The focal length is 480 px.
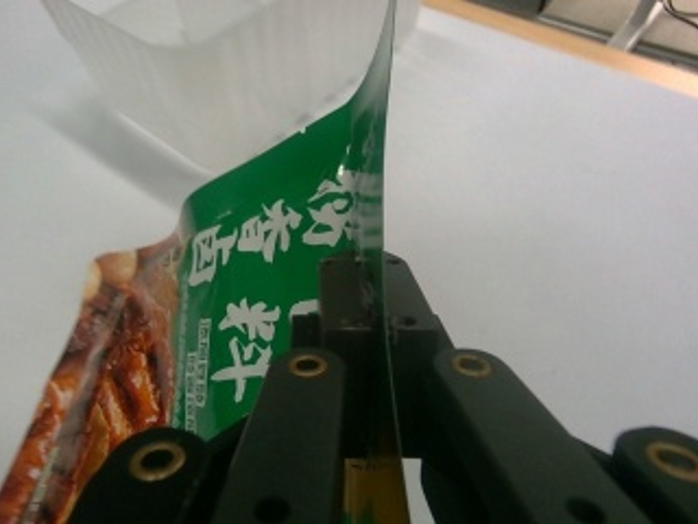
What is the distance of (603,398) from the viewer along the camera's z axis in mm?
212

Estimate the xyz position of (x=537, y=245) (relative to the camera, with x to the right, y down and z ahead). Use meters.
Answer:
(0.099, -0.009, 0.256)

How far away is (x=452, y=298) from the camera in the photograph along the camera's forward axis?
0.24m

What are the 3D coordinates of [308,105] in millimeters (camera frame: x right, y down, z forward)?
(-26, -101, 305)

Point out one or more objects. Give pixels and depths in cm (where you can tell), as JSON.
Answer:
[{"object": "packet", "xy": [293, 271]}, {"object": "container", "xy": [217, 66], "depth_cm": 22.1}]

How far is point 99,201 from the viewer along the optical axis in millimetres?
275

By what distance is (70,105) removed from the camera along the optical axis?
0.33 m

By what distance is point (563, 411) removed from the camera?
0.21 m

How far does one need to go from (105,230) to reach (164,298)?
0.223 feet

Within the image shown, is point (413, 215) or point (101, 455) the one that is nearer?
point (101, 455)

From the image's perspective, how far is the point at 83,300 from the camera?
0.24 meters

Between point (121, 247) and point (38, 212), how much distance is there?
6.5cm

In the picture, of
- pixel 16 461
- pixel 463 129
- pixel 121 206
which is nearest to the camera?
pixel 16 461

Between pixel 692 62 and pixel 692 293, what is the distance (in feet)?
5.18

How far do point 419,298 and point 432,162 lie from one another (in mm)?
214

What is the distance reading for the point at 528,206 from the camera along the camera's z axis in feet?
0.89

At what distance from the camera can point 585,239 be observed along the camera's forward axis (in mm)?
258

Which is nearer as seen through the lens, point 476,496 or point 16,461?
point 476,496
